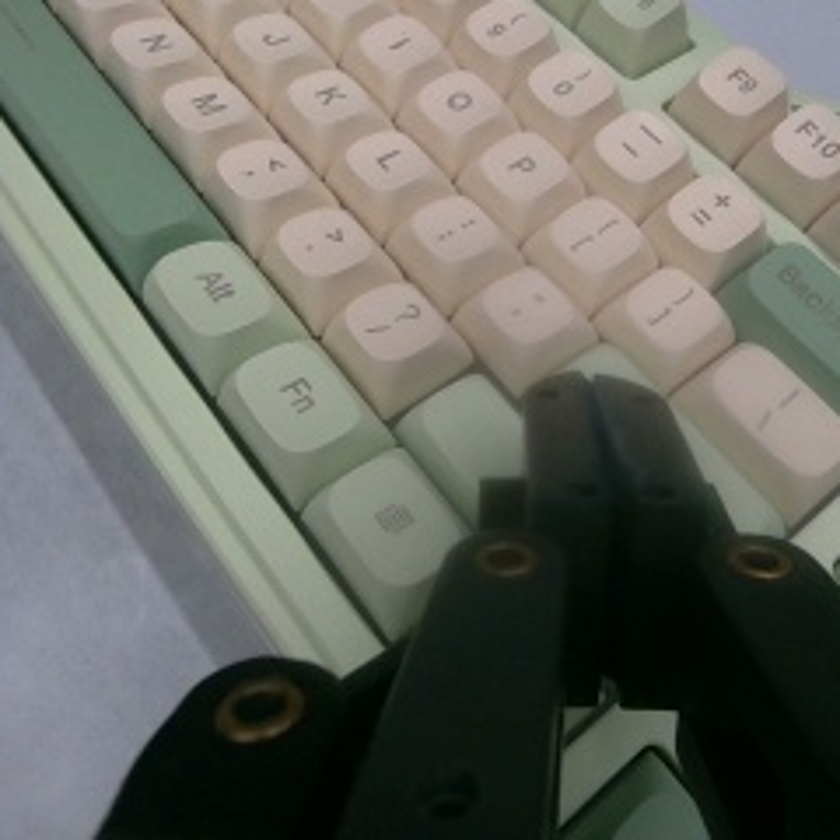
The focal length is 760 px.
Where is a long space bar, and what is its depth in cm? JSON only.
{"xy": [141, 211], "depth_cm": 12.2}
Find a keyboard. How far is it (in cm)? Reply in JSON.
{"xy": [358, 208], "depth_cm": 13.1}
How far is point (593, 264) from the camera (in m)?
0.13
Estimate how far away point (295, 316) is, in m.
0.12
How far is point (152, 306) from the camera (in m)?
0.12
